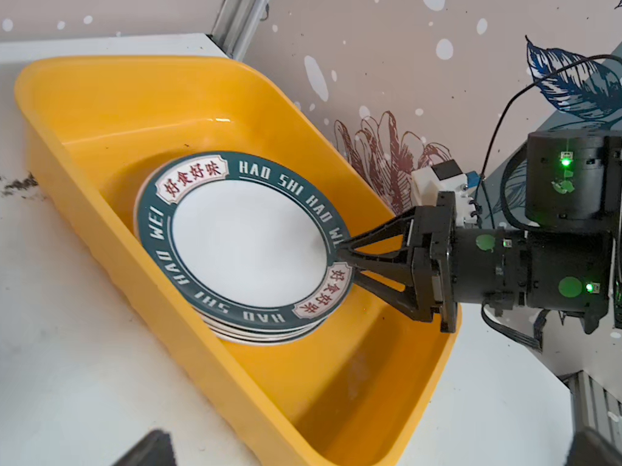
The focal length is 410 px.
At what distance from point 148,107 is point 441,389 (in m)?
0.39

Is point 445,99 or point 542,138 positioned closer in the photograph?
point 542,138

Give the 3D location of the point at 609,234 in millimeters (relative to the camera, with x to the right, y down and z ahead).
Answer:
(198, 1, 246)

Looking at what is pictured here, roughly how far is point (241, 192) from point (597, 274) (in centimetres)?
30.7

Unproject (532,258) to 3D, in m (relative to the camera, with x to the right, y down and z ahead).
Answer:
(0.159, 0.017, 0.274)

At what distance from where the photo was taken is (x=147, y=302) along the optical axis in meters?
0.28

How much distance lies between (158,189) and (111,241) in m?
0.08

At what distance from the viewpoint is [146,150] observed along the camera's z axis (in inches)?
15.93

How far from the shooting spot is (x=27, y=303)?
0.936 ft

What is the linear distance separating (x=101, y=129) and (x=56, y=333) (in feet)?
0.57

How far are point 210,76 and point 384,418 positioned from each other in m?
0.35

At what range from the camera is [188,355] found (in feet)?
0.90

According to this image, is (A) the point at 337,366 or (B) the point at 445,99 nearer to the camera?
(A) the point at 337,366

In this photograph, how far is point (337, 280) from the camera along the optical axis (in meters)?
0.38

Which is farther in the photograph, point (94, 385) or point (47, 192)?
point (47, 192)

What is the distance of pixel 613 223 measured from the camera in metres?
0.23

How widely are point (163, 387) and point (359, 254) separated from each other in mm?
167

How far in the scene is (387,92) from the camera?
22.14 inches

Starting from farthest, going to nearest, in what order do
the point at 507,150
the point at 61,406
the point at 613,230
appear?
the point at 507,150 > the point at 61,406 > the point at 613,230

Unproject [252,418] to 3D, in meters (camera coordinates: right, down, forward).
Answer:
(-0.032, 0.100, 0.252)

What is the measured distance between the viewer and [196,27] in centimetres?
60.7

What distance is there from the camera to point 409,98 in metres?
0.55

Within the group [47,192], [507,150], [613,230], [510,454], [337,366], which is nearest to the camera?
[613,230]
